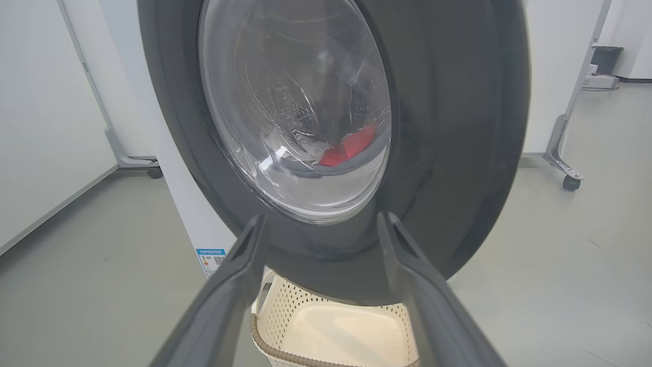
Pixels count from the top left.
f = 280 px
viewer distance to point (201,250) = 24 in
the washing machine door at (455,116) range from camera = 7 in
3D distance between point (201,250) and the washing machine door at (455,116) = 23 in
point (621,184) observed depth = 40 in
